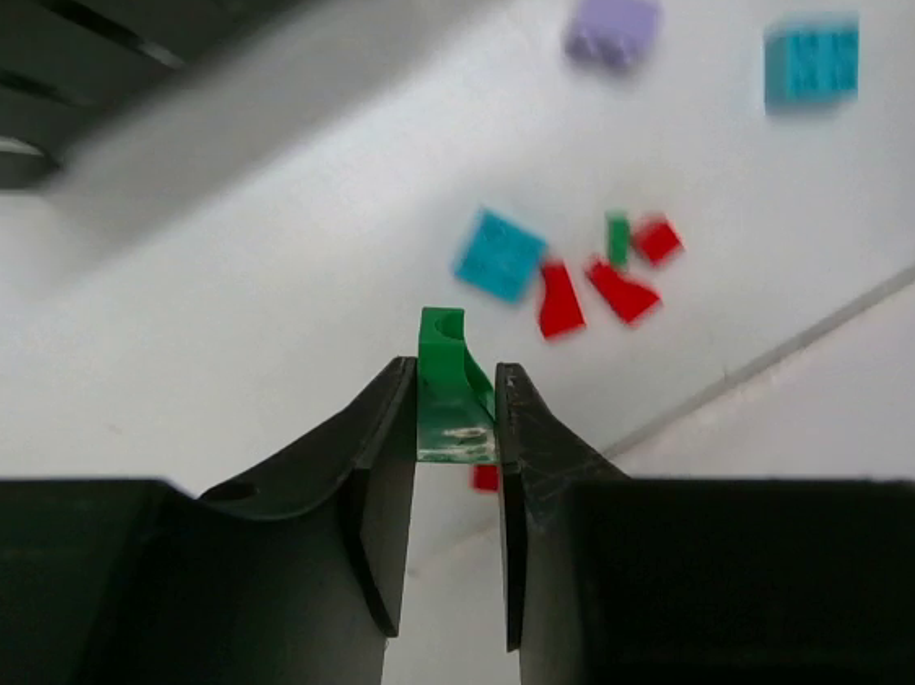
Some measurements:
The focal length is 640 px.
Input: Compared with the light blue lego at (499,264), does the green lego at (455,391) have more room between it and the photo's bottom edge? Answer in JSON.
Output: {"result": "no"}
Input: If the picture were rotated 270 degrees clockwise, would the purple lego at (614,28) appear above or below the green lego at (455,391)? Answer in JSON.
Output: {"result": "above"}
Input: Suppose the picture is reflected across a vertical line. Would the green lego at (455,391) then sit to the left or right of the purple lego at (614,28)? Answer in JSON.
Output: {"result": "right"}
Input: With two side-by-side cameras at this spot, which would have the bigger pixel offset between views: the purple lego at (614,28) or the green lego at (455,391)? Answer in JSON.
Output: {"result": "the green lego"}
